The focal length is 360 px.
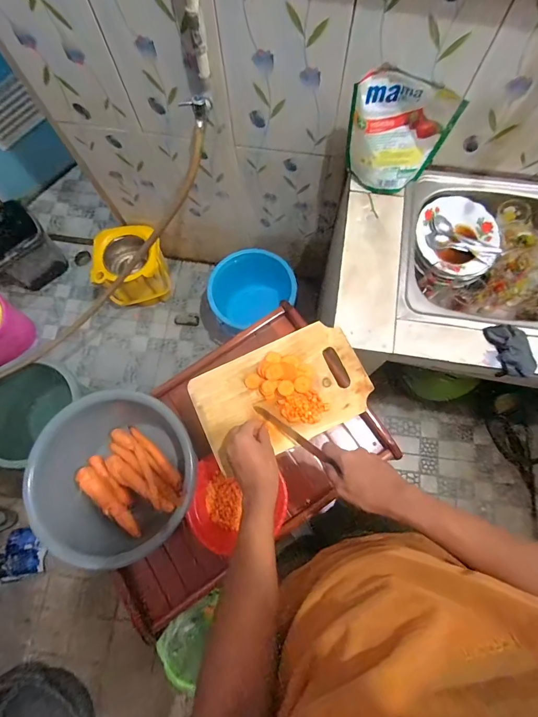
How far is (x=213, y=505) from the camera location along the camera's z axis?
75.8 cm

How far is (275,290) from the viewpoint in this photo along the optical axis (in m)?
1.303

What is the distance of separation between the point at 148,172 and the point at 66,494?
3.001ft

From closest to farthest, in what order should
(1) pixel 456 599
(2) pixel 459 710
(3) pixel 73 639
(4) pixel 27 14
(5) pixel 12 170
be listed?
(2) pixel 459 710 < (1) pixel 456 599 < (4) pixel 27 14 < (3) pixel 73 639 < (5) pixel 12 170

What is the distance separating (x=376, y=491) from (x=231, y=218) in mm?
1089

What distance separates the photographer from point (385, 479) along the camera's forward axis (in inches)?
18.12

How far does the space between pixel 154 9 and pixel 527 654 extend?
101.7 centimetres

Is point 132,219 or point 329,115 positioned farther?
point 132,219

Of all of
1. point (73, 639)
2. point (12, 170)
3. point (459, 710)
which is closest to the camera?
point (459, 710)

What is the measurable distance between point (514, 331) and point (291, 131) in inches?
26.48

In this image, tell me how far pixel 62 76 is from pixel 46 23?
111mm

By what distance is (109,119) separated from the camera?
911 mm

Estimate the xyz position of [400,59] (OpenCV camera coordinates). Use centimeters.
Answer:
(24.4, -55.4, 66.1)

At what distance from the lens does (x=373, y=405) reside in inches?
56.07

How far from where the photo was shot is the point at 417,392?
4.602 ft

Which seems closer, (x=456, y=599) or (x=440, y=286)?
(x=456, y=599)

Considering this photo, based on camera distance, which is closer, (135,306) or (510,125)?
(510,125)

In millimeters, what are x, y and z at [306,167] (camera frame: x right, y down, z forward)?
(101, -508, 950)

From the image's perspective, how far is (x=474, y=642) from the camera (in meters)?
0.261

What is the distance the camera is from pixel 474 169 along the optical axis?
0.854 m

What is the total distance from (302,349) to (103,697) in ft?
4.433

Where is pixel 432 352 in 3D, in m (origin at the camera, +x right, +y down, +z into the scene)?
(0.358, -0.013, 0.781)

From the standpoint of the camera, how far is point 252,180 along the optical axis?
3.406ft
